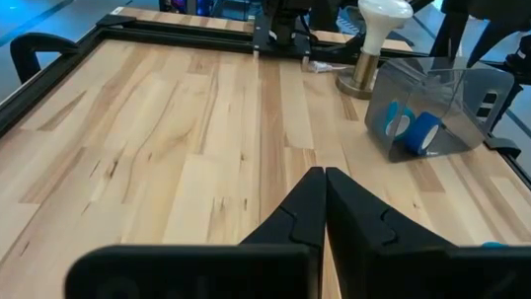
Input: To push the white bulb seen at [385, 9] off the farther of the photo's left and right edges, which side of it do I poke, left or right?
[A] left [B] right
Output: B
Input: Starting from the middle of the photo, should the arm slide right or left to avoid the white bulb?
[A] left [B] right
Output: A
